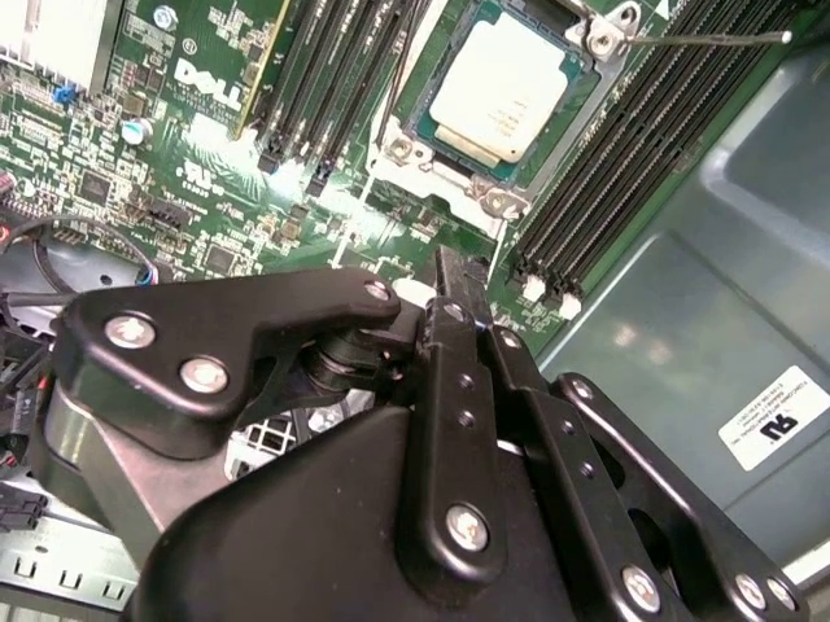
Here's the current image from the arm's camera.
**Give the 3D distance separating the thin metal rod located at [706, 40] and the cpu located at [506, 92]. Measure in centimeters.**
6.8 cm

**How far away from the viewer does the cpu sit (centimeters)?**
19.3 cm

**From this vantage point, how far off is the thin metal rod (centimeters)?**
14.9 cm

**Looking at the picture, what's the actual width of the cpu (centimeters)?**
4.3 cm

